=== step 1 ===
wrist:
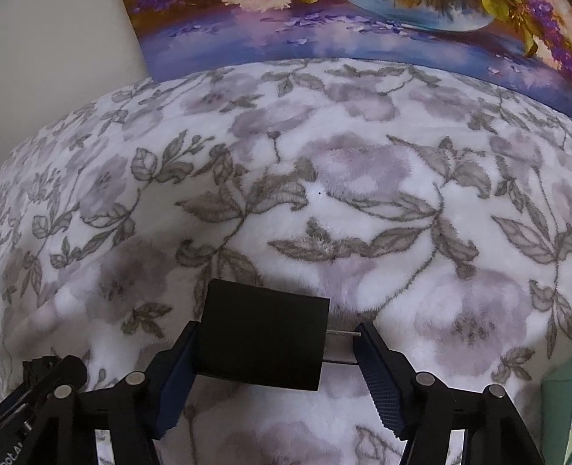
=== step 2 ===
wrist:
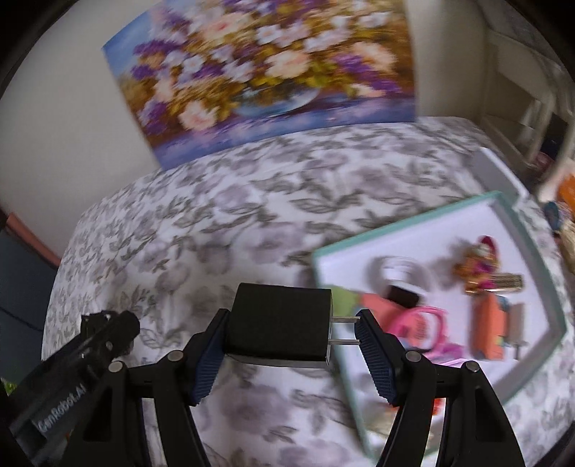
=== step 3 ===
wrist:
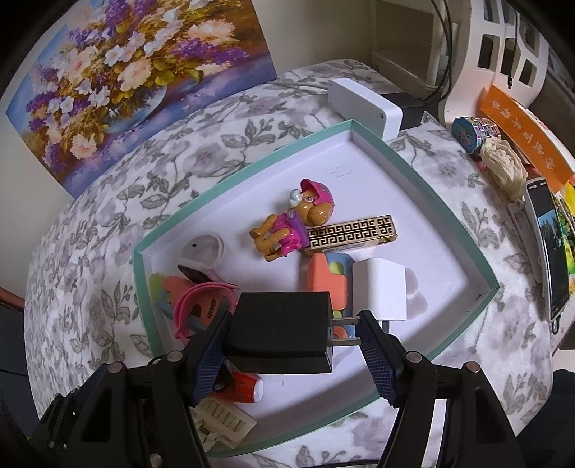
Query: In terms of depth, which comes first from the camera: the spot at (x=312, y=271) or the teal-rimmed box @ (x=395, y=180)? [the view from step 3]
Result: The spot at (x=312, y=271)
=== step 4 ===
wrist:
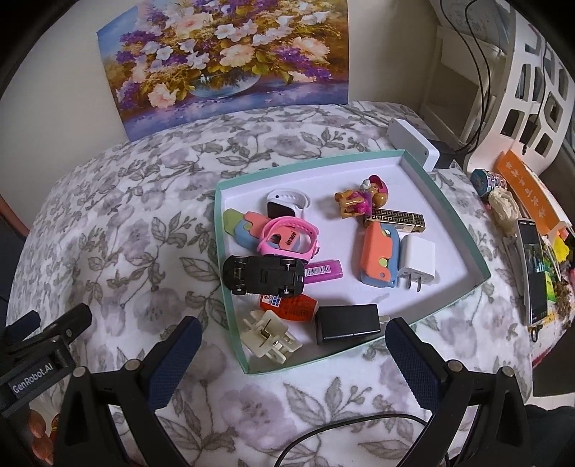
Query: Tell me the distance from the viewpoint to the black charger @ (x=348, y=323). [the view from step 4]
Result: 16.6cm
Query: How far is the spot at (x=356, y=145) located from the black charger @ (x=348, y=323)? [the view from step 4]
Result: 30.6cm
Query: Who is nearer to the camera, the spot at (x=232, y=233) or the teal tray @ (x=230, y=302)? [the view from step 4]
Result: The teal tray @ (x=230, y=302)
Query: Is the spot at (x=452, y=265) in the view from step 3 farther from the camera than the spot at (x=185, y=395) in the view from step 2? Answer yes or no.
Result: Yes
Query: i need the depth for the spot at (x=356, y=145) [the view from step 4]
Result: 34.0cm
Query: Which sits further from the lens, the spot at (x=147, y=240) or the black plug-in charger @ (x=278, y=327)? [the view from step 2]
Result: The spot at (x=147, y=240)
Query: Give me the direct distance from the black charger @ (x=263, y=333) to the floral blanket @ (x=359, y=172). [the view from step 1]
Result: 10.5cm
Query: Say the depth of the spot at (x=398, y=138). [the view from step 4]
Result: 32.0cm
